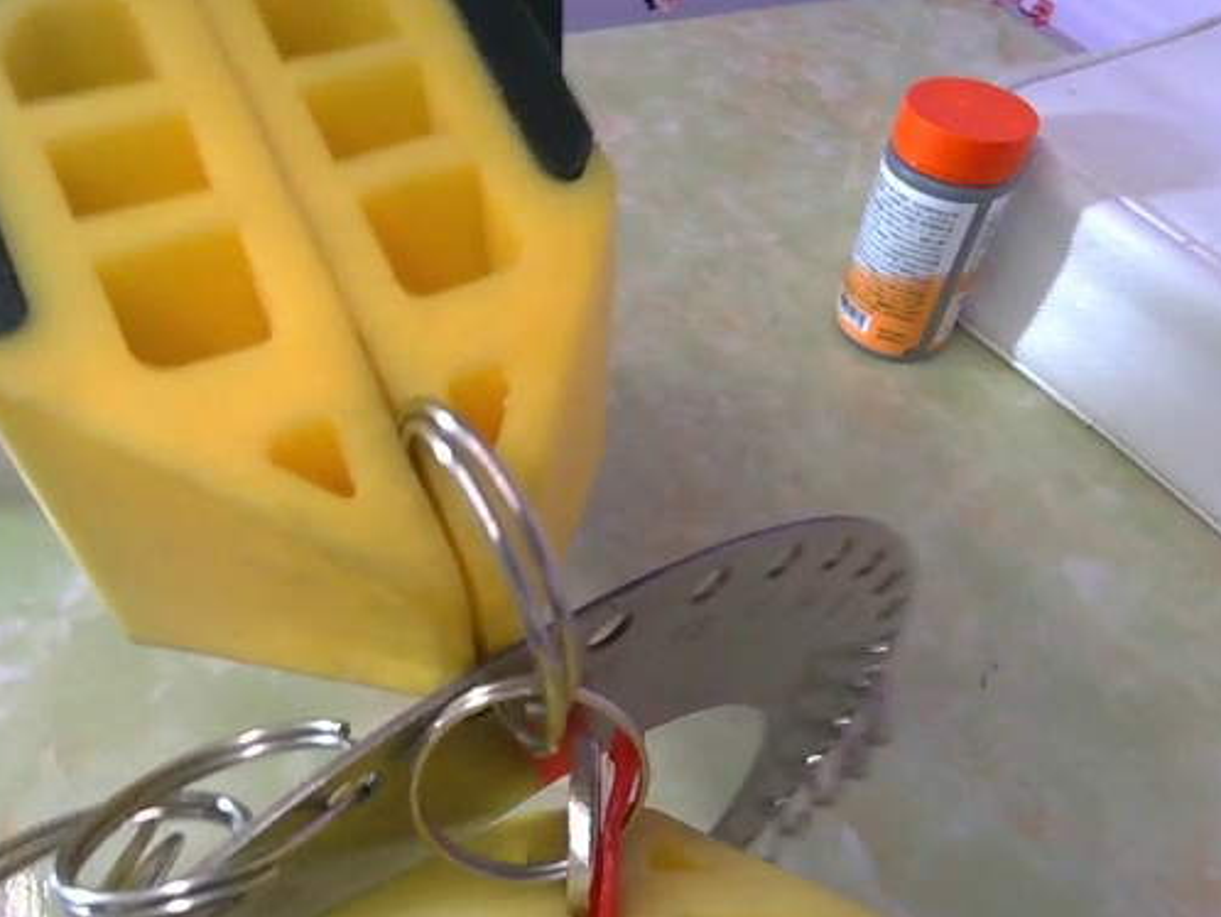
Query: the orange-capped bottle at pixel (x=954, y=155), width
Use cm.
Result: Close to 5.0 centimetres.
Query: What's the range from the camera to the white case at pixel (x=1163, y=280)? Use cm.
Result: Looks like 35.2 centimetres.
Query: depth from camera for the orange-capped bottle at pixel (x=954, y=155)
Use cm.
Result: Estimated at 35.4 centimetres.
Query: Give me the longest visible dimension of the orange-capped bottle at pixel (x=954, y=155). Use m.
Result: Approximately 0.116 metres.
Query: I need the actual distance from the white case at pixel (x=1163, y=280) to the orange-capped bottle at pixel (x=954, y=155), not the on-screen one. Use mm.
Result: About 90 millimetres.
